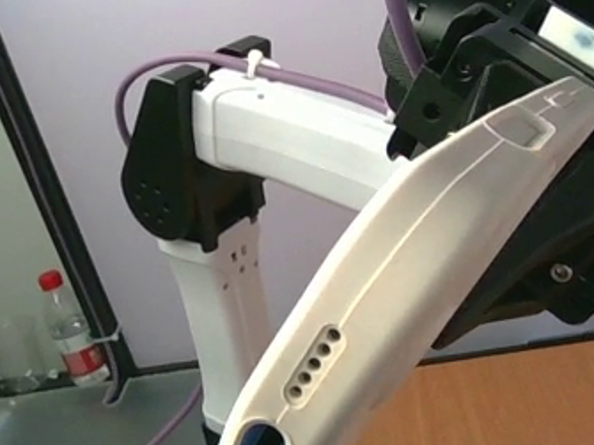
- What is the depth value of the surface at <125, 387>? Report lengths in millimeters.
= 945
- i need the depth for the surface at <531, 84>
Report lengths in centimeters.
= 20.7
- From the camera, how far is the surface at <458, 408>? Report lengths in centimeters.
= 75.9
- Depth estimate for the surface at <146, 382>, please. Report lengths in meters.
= 0.945
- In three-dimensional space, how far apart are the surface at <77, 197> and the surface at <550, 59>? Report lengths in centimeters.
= 74.3
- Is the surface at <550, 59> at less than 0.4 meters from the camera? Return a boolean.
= True
